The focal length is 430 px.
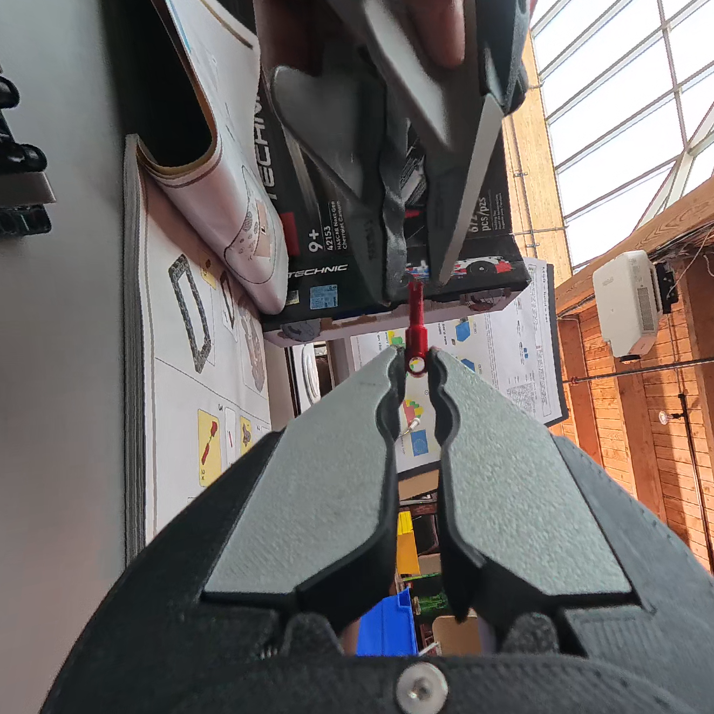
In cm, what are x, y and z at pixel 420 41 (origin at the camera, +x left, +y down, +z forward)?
(-2.2, -9.7, 14.2)

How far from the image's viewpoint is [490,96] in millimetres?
146

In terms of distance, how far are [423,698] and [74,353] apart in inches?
6.83

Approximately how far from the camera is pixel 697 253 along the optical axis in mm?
2895

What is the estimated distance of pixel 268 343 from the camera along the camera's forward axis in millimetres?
462

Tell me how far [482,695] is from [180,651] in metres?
0.039

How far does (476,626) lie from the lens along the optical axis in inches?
65.54

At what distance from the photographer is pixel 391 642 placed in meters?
0.317

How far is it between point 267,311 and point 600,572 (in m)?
0.378

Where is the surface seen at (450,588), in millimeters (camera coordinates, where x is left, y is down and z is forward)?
(-17, 42, 73)

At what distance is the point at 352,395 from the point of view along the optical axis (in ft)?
0.357

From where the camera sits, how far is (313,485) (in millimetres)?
82

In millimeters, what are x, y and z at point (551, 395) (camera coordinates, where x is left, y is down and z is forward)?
(-346, 71, 719)

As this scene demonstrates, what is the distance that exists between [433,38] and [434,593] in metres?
2.047

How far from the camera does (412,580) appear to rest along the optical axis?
1867 millimetres

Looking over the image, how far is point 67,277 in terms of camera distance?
18.1 centimetres
